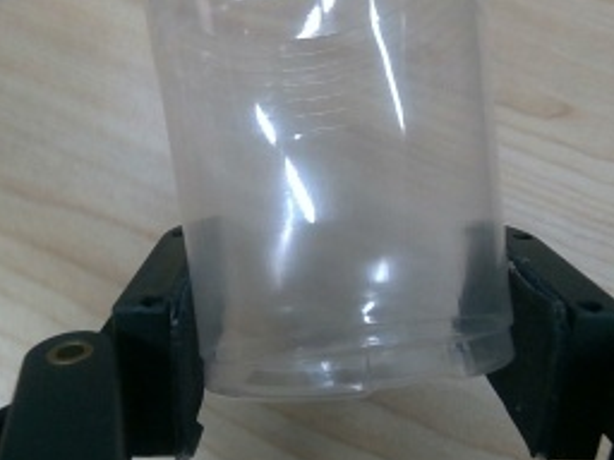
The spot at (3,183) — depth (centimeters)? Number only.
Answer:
14.6
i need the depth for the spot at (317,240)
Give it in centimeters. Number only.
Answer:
7.6
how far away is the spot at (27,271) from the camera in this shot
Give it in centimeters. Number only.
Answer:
13.8
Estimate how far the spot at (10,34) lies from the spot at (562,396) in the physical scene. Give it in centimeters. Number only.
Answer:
17.8
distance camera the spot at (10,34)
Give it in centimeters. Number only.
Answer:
16.1
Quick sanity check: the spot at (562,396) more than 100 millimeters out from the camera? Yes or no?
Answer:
no
